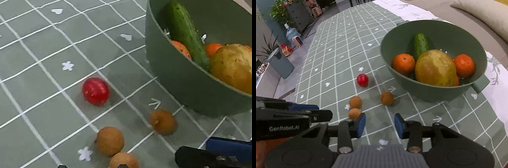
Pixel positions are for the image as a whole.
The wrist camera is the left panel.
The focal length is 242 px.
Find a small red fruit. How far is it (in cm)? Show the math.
Position in the image: (96, 90)
Opposite edges: (94, 105), (97, 77)
Apparent span = √((97 - 94)² + (105 - 77)²) = 28 px
Physical span ≈ 2.8 cm
Depth = focal length · physical span / apparent span = 242 · 2.8 / 28 = 24.2 cm
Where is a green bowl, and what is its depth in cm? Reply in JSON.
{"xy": [175, 78], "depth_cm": 22.8}
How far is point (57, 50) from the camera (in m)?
0.282
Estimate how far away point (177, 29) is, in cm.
27.5
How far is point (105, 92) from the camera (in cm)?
24.0
